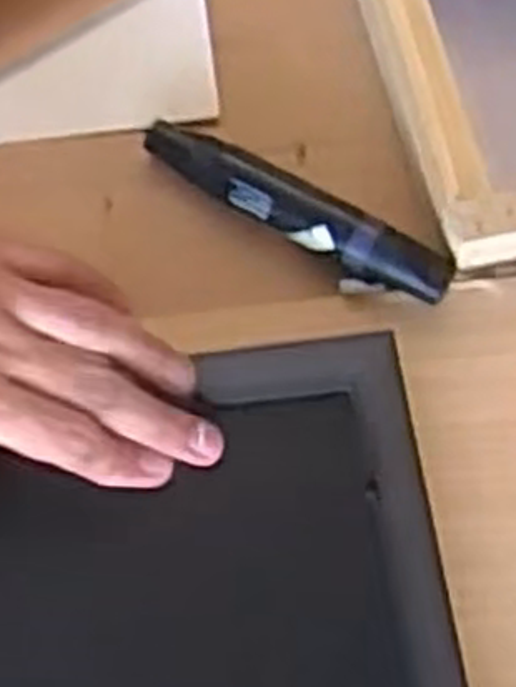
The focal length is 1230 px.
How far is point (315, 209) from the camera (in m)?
0.478
